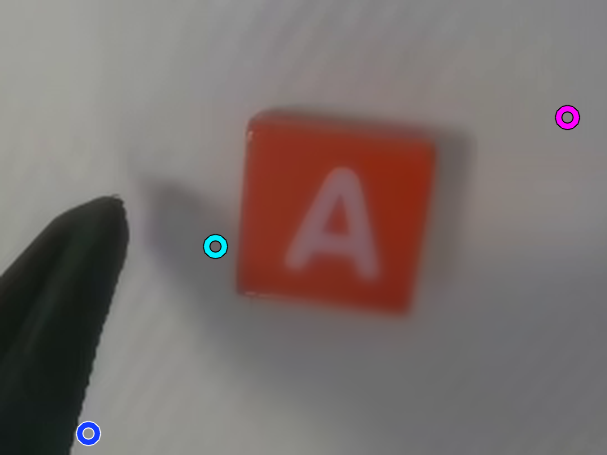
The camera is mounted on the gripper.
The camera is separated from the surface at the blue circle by 5.9 inches.
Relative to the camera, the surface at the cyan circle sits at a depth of 5.4 inches.
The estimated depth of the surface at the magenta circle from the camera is 4.9 inches.
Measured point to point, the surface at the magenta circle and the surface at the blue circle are 4.4 inches apart.
